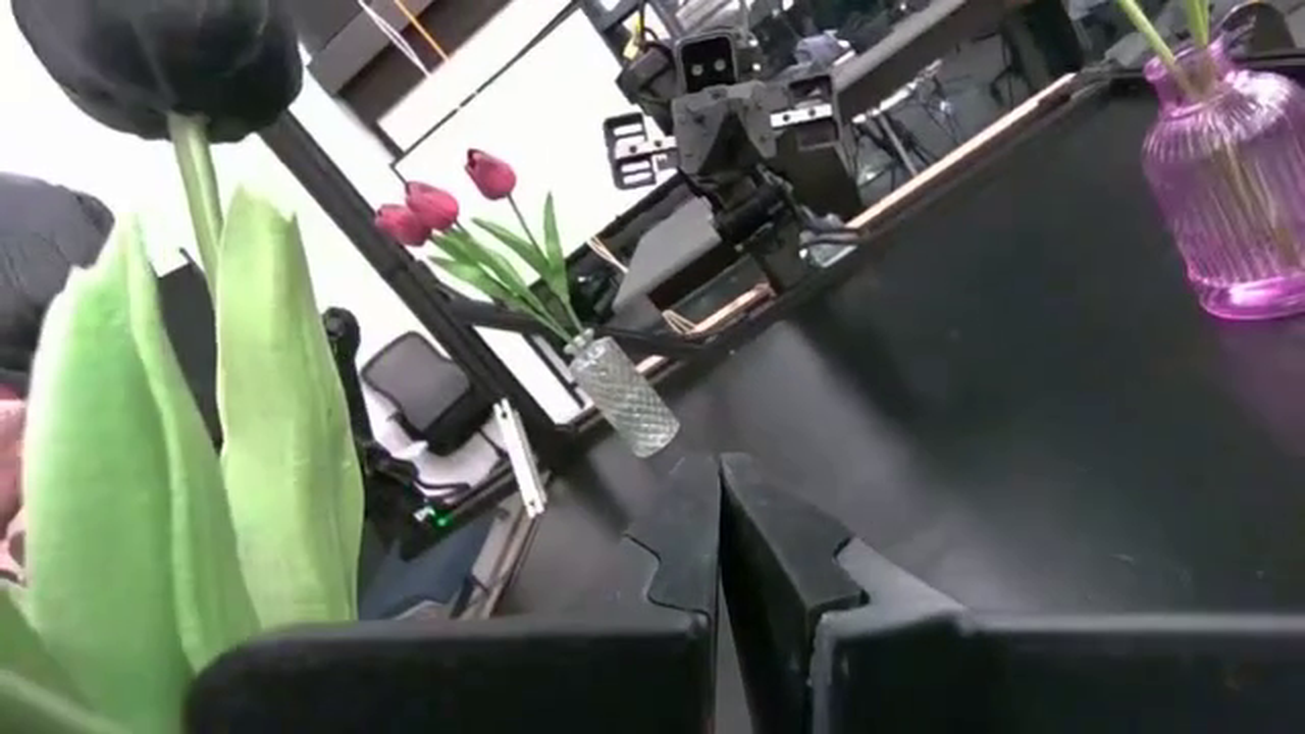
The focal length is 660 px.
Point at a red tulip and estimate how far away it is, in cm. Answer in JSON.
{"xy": [433, 202], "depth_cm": 52.9}
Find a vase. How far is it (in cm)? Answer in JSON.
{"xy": [1226, 139], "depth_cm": 28.6}
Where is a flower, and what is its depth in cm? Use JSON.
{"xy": [492, 174], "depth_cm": 54.8}
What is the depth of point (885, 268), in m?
0.67
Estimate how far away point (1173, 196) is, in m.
0.31
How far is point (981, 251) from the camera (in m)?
0.56
